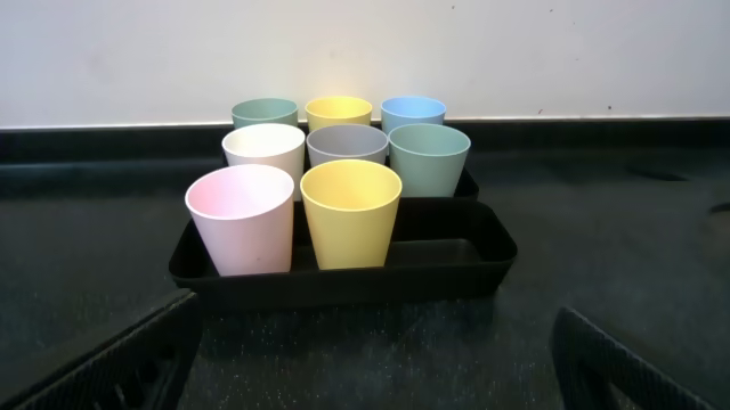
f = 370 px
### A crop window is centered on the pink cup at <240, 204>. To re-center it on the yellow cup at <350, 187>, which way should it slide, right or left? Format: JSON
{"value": "right"}

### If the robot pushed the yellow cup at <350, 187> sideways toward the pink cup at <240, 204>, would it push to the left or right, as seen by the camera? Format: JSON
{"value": "left"}

